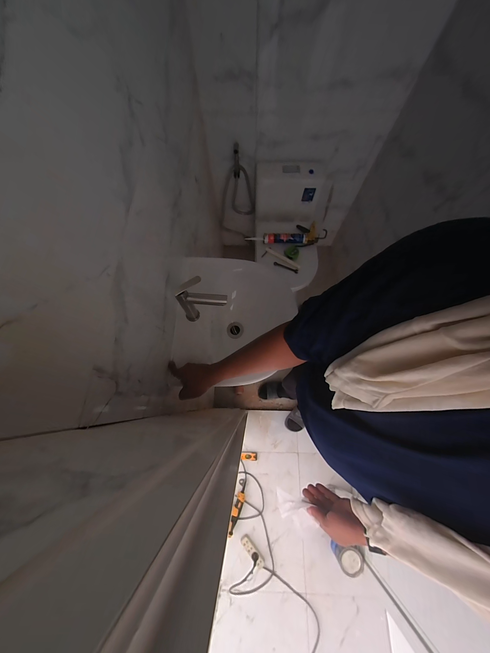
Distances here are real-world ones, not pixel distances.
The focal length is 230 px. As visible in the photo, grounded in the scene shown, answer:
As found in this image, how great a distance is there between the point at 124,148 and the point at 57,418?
473mm

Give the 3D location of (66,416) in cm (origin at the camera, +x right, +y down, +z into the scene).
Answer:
(-21.6, 10.9, 27.2)

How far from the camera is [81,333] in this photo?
0.959 ft

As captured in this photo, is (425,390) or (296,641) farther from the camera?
(296,641)

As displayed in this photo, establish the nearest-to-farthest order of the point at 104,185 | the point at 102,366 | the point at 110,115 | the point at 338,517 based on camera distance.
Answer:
the point at 102,366
the point at 110,115
the point at 104,185
the point at 338,517

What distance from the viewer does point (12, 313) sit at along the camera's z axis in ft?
0.679

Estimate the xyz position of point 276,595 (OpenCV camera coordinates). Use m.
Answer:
(0.169, 1.469, 1.227)

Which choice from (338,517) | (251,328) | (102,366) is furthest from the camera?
(251,328)

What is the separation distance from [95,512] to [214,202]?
5.486 feet

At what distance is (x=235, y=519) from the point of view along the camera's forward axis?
1.231 m

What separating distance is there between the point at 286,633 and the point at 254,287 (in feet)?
5.923

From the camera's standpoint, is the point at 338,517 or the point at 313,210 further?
the point at 313,210

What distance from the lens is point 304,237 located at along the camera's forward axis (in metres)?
1.267

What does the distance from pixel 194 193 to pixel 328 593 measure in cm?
238.3

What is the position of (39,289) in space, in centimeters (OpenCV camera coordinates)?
(-21.3, -3.8, 23.4)

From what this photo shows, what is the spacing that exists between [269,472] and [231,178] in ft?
5.722

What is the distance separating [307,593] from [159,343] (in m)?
1.619

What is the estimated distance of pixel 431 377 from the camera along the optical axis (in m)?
0.174

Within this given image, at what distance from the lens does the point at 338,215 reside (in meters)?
1.590

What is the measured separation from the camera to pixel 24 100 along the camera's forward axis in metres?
0.315

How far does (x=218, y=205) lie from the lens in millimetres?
1525

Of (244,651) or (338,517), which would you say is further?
(244,651)

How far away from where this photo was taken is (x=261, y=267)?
75.8 cm
